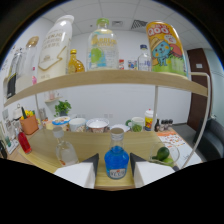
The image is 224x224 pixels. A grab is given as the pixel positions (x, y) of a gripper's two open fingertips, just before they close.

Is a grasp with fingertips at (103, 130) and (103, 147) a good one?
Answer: No

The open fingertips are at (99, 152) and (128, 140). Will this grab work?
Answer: Yes

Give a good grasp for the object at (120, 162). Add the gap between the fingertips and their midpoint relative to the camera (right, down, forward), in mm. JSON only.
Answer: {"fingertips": [[101, 146], [132, 151]], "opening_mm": 47, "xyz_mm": [6, 54, 120]}

